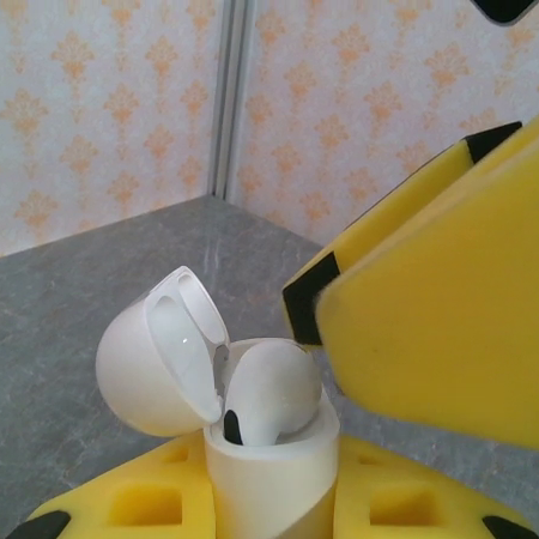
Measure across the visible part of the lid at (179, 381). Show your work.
Physical size ≈ 2.1 cm
Endpoints: (129, 306), (208, 424)
Size in pixels = √((208 - 129)² + (424 - 306)²) = 142 px
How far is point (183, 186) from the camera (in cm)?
82.9
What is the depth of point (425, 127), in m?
0.640
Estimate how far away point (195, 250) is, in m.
0.666
